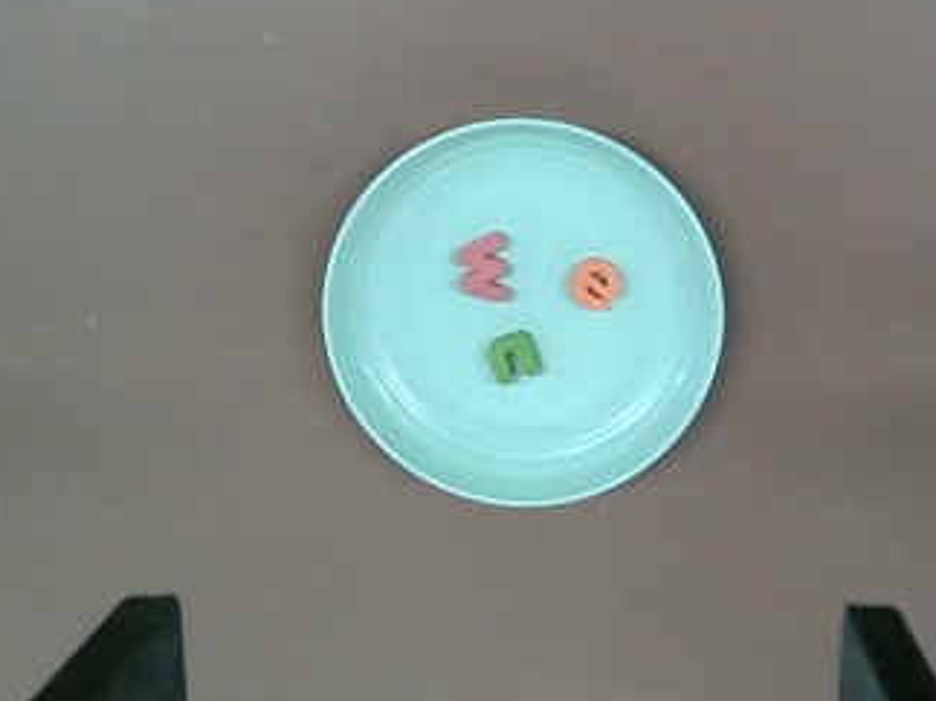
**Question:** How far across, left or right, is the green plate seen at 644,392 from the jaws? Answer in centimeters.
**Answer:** right: 4.0

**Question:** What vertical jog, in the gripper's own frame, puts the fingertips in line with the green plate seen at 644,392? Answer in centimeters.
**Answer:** down: 7.7

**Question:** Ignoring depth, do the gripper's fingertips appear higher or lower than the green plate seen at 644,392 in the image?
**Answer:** lower

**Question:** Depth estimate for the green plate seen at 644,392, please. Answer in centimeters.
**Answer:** 58.2

